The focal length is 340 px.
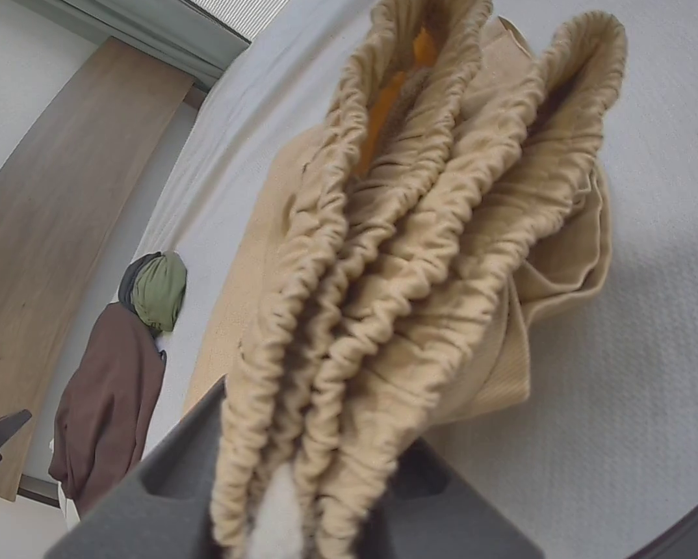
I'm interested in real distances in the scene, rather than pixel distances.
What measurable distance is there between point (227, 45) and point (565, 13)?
118.7 centimetres

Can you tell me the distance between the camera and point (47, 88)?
2.415ft

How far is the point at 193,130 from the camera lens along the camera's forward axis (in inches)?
39.09

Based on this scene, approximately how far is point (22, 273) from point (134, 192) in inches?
16.48

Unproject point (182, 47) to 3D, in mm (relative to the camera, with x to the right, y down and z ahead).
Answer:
(-577, -803, 907)

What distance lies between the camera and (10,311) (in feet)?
2.02

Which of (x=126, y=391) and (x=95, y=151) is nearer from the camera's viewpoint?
(x=126, y=391)

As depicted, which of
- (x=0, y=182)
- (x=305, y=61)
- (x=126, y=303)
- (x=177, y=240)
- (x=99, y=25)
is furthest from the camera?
(x=99, y=25)

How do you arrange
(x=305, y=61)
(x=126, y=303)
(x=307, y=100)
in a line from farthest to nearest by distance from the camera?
(x=126, y=303) → (x=305, y=61) → (x=307, y=100)

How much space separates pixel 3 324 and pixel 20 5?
4.041 feet

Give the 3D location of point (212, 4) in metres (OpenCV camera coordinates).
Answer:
(-0.463, -0.954, 0.864)

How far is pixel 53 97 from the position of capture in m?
0.75

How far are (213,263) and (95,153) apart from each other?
844mm

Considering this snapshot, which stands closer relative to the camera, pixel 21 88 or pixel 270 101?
pixel 270 101

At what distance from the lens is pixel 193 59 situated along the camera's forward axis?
0.96m

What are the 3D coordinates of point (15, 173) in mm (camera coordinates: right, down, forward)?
(-937, -246, 636)

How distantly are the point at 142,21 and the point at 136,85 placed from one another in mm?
235

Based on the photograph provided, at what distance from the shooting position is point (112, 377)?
0.37 meters

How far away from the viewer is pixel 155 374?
0.36 meters

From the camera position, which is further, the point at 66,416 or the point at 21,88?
the point at 21,88

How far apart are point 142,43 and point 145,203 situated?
0.62m

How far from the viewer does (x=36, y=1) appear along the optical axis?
0.62 meters

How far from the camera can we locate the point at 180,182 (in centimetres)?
71.1
